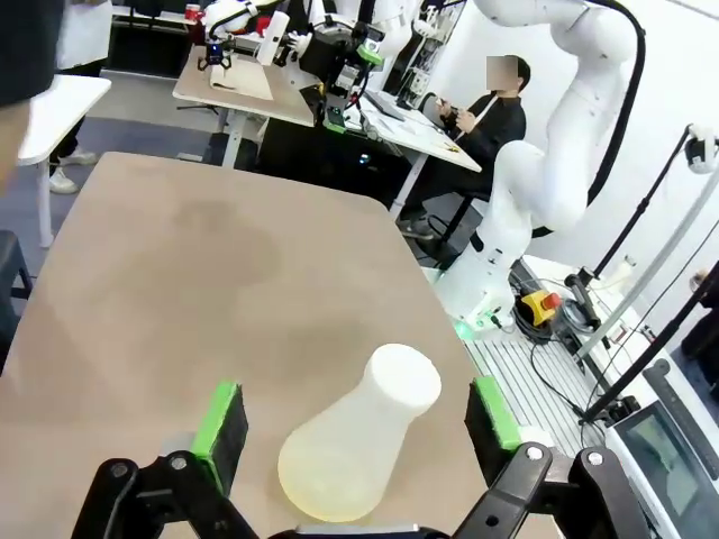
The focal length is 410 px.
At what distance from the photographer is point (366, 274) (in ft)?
2.14

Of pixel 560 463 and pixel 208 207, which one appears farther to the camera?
pixel 208 207

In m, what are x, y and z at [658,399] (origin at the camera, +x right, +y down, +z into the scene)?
(0.847, 0.344, 0.882)

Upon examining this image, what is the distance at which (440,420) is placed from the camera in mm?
466

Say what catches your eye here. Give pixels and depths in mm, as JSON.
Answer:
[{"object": "flask", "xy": [337, 456], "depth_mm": 279}]

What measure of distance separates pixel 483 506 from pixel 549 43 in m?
3.82

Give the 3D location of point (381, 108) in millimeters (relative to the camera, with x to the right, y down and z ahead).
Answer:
(133, -941, 2137)

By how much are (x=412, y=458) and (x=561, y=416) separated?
0.54m

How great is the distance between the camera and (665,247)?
74.8 cm

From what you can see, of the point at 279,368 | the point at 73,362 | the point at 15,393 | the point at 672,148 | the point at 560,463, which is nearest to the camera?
the point at 560,463

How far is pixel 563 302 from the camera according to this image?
1033 millimetres

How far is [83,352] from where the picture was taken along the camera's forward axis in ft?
1.14

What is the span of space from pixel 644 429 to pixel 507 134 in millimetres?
1939

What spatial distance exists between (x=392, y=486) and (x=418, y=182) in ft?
7.25

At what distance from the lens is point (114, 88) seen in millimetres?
3203

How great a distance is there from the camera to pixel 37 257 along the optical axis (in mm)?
1412

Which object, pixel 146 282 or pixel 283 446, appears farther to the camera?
pixel 146 282

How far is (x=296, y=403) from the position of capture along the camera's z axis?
1.353ft
